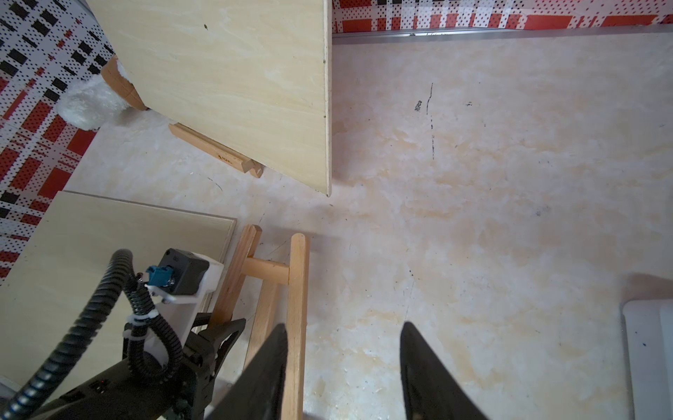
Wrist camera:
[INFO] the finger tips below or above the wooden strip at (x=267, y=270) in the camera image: below
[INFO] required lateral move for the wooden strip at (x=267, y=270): left
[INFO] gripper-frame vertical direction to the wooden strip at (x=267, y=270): down
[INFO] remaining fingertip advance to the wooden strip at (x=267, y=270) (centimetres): 17.7
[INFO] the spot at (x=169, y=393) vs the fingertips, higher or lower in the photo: lower
